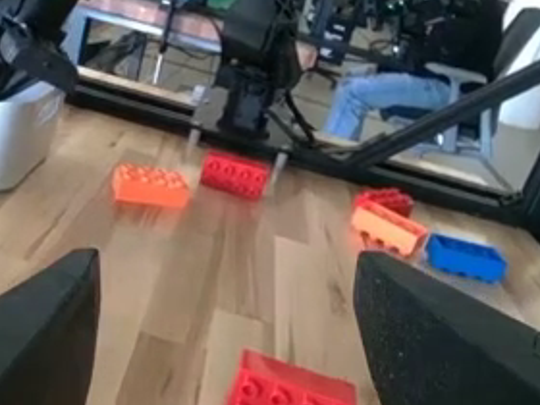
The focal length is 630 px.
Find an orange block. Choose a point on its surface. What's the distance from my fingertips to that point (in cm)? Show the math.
Where the fingertips would meet: at (239, 282), depth ~ 11.0 cm
Orange block: at (149, 186), depth ~ 54.6 cm
Forward = object depth - fingertip depth = 54.6 - 11.0 = 43.6 cm
Right of the fingertips ~ -3.8 cm
Down from the fingertips ~ -0.8 cm
Straight-line distance = sqrt(forward**2 + right**2 + down**2) = sqrt(43.6**2 + (-3.8)**2 + (-0.8)**2) = 43.8 cm
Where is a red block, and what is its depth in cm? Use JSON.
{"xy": [290, 400], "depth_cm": 32.3}
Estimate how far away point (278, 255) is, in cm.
52.0
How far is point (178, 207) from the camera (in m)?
0.556
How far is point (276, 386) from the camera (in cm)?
32.2
